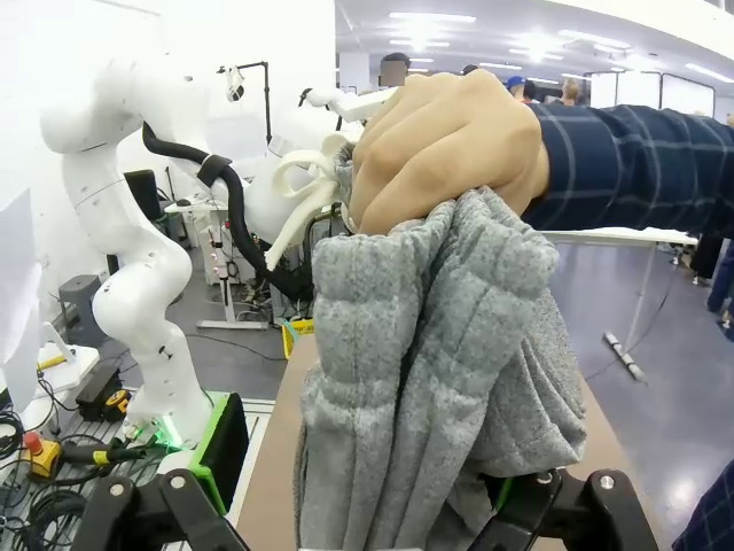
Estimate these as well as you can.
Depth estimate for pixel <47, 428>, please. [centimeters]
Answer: In camera coordinates, pixel <47, 428> has a depth of 69.6 centimeters.
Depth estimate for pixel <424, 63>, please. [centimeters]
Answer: In camera coordinates, pixel <424, 63> has a depth of 518.5 centimeters.
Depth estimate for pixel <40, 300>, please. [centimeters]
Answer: In camera coordinates, pixel <40, 300> has a depth of 80.3 centimeters.
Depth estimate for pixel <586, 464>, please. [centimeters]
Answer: In camera coordinates, pixel <586, 464> has a depth of 54.2 centimeters.
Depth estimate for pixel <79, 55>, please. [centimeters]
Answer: In camera coordinates, pixel <79, 55> has a depth of 226.5 centimeters.
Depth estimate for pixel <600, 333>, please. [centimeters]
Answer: In camera coordinates, pixel <600, 333> has a depth of 243.1 centimeters.
